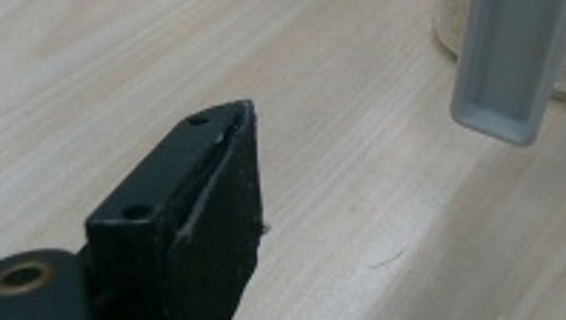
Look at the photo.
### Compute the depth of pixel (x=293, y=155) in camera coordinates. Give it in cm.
17.8

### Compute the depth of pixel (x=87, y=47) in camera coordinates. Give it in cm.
21.2

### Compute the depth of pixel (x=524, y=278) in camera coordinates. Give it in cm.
14.8

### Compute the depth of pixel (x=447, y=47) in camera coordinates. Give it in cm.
18.9

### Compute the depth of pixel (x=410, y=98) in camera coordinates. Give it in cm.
18.4

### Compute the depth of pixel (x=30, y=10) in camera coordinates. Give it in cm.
22.5

